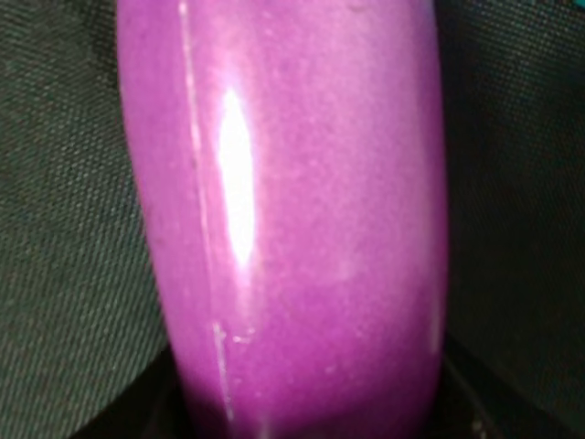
Relative to the camera, point 321,393 sits at a depth of 7.5 centimetres.
Point 364,83 is at a depth of 7.1 centimetres.
Checking point 47,43 against point 276,203, the farther from the camera turns out to be point 47,43.
Point 296,406 appears at a camera distance of 7.5 centimetres.
Point 364,83 and point 321,393 are 4.1 centimetres apart.
The distance from the camera to point 53,309 is 15.5 centimetres.
